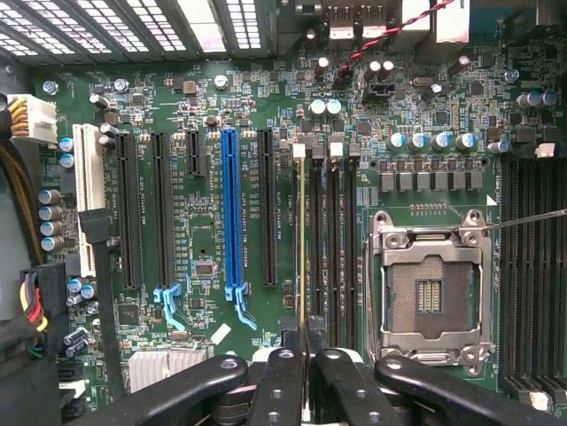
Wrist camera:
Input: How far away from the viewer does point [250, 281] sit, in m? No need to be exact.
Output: approximately 0.21 metres
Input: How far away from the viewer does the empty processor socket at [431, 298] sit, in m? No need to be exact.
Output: approximately 0.21 metres
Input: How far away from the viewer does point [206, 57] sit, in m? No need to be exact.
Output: approximately 0.20 metres
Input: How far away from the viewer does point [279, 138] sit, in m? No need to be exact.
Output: approximately 0.21 metres
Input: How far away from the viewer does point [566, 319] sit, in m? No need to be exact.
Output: approximately 0.21 metres
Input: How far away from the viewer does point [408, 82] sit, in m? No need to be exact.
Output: approximately 0.20 metres
